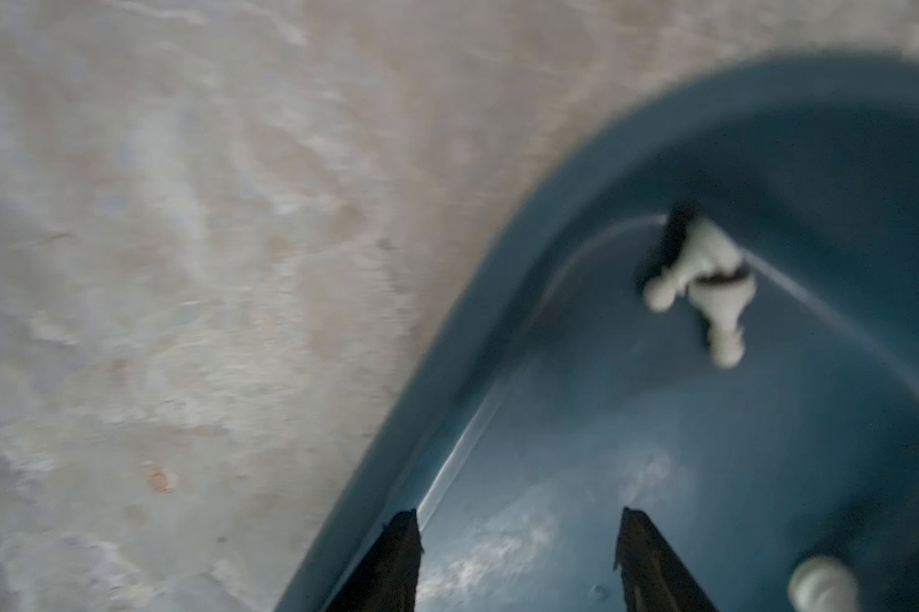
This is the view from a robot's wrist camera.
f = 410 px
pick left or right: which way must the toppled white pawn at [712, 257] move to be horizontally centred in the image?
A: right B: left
B
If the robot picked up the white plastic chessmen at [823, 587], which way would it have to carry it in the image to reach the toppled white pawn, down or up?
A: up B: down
A
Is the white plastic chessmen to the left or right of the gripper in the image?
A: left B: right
B
